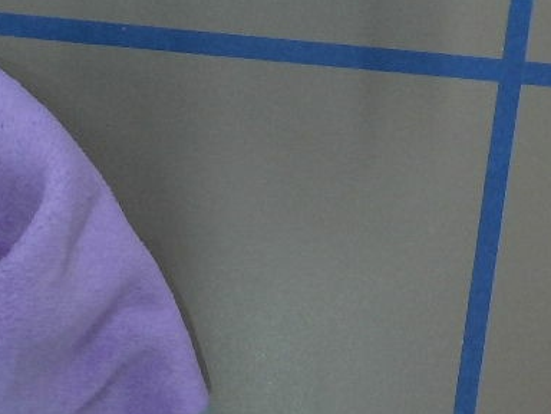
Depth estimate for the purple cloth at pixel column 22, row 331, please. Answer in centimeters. Roughly 22.4 cm.
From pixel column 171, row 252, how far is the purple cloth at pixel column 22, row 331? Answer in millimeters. 92 mm or so.
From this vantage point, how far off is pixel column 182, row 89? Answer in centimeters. 29.5 cm or so.
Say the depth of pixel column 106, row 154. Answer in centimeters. I'd estimate 29.7 cm.
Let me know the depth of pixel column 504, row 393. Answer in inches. Estimated at 12.6 in.
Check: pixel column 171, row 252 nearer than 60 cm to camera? yes
